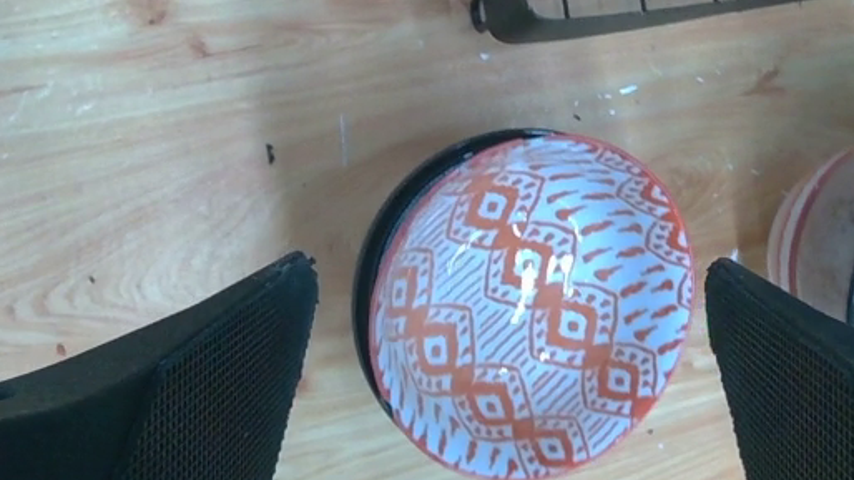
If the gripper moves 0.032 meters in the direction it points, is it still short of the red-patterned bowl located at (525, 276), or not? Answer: yes
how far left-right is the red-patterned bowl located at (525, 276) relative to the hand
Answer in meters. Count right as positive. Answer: +0.005
